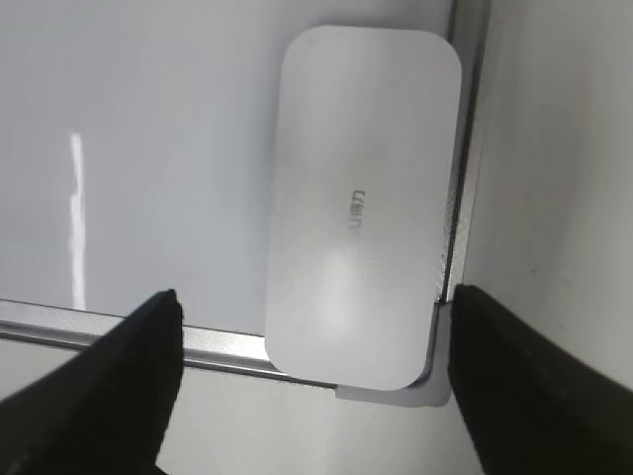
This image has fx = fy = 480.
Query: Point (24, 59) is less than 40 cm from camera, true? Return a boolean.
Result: True
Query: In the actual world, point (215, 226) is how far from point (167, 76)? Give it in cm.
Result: 6.7 cm
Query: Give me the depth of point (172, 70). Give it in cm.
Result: 20.8 cm
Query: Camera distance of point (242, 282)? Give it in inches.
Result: 8.6 in
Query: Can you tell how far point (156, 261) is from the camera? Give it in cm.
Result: 22.2 cm
